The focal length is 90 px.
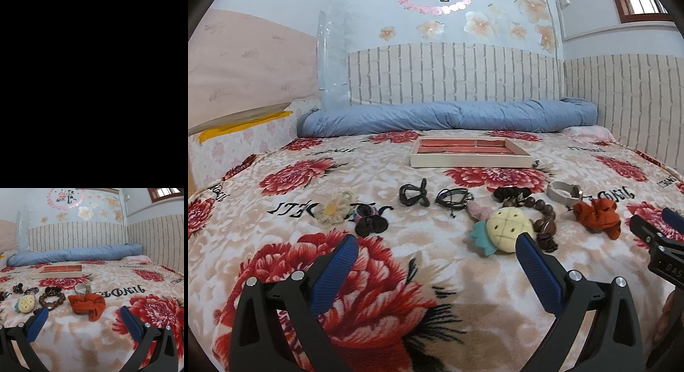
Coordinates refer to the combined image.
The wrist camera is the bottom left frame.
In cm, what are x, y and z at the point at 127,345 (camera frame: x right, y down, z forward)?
(6.8, 11.8, 11.7)

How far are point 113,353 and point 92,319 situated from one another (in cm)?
9.2

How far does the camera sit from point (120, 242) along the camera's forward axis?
1462 mm

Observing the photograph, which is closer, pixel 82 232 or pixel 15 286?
pixel 15 286

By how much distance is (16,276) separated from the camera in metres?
0.485

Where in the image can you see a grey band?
[83, 288]

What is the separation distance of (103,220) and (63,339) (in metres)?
1.653

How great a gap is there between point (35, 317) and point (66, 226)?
1.515 m

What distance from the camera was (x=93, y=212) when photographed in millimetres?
1191

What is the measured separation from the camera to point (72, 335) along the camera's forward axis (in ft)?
0.460

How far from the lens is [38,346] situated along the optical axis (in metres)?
0.098

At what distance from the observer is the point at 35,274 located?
0.442m

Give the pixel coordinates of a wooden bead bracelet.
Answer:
(51, 299)

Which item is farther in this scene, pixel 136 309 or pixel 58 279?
pixel 58 279

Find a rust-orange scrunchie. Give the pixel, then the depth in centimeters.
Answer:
(88, 305), 19.0 centimeters

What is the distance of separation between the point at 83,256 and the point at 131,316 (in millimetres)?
989

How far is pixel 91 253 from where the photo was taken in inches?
40.28

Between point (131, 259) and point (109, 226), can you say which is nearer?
point (131, 259)

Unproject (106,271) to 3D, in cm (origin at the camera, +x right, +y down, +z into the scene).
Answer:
(10.1, -6.0, 59.2)

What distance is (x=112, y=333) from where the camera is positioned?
0.148 m
